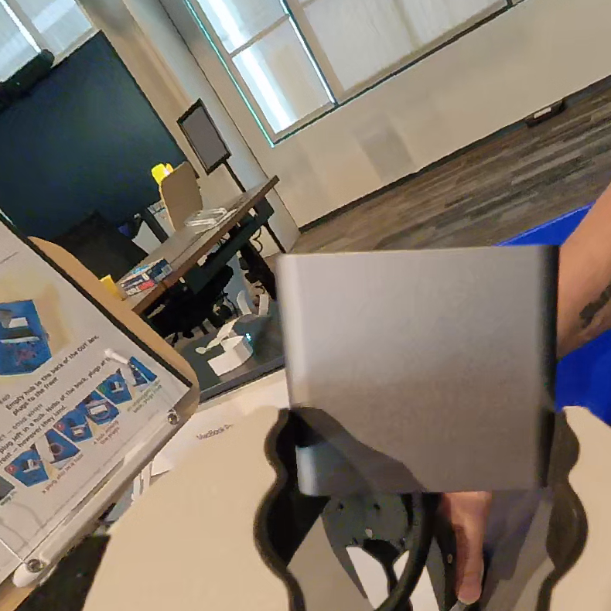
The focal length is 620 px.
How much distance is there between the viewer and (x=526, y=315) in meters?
0.123

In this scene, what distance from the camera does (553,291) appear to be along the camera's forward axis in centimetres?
12.3

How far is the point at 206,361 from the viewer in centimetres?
87.0

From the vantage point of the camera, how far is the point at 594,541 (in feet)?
0.255

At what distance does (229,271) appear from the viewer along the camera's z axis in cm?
354.1

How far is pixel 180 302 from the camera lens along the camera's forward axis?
3030 mm

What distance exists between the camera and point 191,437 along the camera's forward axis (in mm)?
833
